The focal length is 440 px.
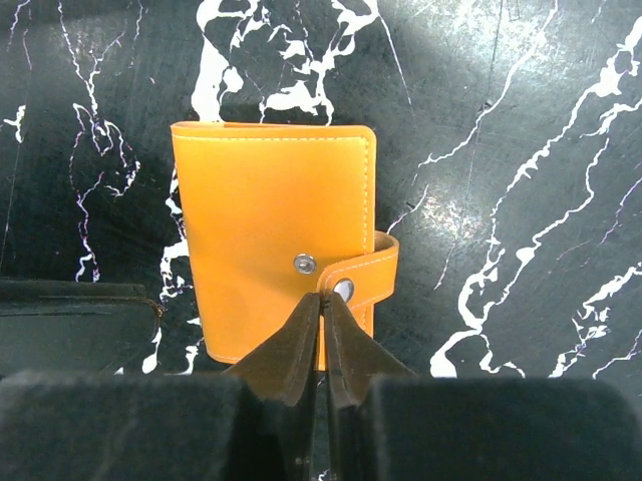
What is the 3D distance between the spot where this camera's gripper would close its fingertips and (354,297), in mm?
17

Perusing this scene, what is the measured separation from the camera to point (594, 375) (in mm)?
202

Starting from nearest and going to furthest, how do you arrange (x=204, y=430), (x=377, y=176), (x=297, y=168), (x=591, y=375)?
(x=204, y=430)
(x=297, y=168)
(x=377, y=176)
(x=591, y=375)

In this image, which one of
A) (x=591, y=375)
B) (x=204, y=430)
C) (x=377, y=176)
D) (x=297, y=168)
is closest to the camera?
(x=204, y=430)

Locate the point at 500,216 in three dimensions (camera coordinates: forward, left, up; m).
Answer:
(0.174, -0.072, 0.009)

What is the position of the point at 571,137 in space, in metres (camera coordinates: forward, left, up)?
(0.158, -0.092, 0.038)

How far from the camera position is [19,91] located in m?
0.171

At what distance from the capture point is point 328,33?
0.152m

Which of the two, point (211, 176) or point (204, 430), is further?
point (211, 176)

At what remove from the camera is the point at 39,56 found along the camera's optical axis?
165 millimetres

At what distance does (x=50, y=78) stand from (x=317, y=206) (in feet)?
0.379

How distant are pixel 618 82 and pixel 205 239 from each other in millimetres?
160

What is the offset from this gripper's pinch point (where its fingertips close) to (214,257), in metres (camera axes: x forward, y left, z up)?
(0.025, 0.042, 0.014)

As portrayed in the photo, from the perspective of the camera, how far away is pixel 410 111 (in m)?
0.160

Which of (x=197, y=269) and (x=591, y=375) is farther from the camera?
(x=591, y=375)

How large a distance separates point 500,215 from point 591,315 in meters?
0.066

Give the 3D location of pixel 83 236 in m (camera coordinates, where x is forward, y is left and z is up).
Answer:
(0.197, 0.108, 0.002)

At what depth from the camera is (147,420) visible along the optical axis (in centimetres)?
3.1

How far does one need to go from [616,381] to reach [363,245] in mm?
147

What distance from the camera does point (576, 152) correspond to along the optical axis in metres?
0.160

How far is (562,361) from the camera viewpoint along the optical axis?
0.201 m

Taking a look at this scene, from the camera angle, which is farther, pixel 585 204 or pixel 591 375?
pixel 591 375

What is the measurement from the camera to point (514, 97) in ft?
0.506

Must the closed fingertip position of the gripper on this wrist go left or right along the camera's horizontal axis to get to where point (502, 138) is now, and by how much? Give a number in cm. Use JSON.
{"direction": "right", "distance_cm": 6.8}

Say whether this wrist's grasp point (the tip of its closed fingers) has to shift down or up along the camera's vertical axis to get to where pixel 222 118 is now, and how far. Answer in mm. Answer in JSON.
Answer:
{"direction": "up", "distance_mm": 68}

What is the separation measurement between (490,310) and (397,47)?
0.117 metres

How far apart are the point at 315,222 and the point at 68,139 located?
109 mm
